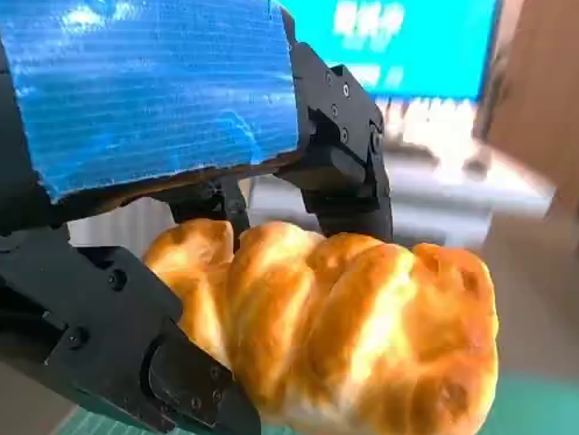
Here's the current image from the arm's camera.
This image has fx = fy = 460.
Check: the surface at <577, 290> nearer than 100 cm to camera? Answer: No.
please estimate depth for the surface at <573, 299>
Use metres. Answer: 2.062 m.
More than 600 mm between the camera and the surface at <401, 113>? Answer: Yes.
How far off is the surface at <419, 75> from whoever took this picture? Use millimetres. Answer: 901 mm.
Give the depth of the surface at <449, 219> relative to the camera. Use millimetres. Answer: 971 mm.
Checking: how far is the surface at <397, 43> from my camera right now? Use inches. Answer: 35.2 in.
